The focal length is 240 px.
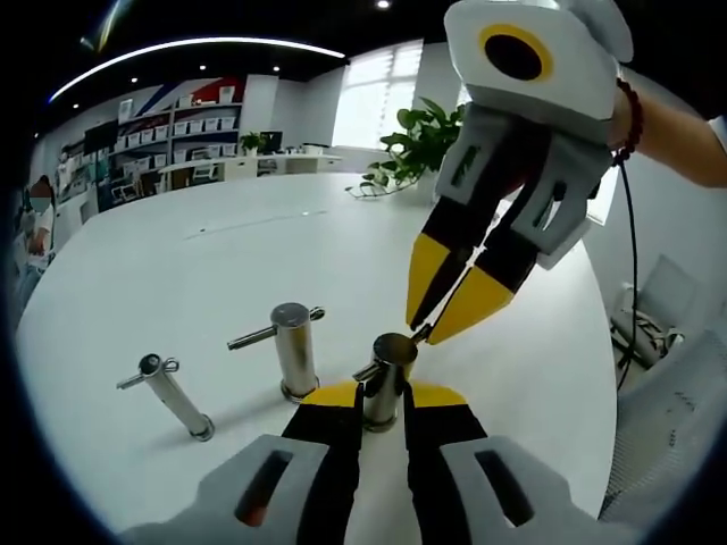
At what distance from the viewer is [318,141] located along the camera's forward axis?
13.876ft

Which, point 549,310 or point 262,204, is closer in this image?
point 549,310

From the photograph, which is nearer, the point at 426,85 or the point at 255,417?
the point at 255,417

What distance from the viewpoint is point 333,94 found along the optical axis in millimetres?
3636

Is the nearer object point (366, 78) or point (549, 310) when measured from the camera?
point (549, 310)

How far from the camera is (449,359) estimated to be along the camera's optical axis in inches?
7.29

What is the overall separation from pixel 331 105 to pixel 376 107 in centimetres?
139.0

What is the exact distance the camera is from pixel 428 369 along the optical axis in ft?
0.568

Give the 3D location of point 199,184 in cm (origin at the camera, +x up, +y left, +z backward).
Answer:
(172.0, 333.1, -332.6)

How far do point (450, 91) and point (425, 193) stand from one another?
2366 millimetres

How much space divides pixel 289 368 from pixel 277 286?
137mm

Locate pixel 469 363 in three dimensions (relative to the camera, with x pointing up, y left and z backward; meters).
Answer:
(-0.073, -0.077, -0.182)

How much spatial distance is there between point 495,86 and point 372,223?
1.323 ft

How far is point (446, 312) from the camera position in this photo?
4.43 inches

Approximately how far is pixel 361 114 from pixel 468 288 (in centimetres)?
413.0

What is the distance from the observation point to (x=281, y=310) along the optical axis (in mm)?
111

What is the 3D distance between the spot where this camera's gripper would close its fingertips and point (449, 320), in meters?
0.049

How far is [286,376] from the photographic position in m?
0.123

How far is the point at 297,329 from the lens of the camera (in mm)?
104

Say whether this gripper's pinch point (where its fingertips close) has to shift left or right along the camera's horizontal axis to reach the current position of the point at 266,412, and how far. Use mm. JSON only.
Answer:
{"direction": "left", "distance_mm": 72}

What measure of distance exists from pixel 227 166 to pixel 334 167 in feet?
5.048

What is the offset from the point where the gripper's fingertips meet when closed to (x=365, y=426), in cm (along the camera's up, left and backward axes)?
(-3.0, 1.1, -0.8)

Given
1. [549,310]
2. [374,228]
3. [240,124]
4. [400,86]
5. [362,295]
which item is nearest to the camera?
[362,295]

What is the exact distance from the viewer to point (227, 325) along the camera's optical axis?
17.4 cm

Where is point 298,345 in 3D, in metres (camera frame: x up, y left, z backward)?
(-0.034, 0.039, -0.109)

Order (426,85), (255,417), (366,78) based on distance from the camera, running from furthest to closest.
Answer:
(366,78) → (426,85) → (255,417)

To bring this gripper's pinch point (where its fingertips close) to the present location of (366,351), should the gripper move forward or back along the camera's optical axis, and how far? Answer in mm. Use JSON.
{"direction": "forward", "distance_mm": 66}
